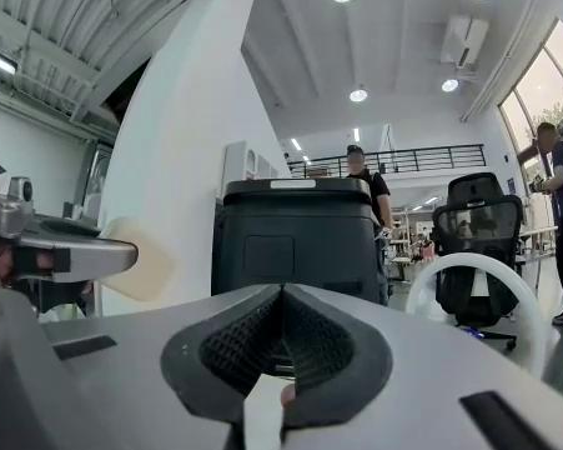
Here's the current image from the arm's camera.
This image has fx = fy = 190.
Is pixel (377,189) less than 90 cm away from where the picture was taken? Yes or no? No.
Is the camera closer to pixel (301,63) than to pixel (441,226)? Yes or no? No.
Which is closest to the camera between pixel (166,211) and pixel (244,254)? Pixel (166,211).
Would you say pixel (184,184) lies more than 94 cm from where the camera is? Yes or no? No.
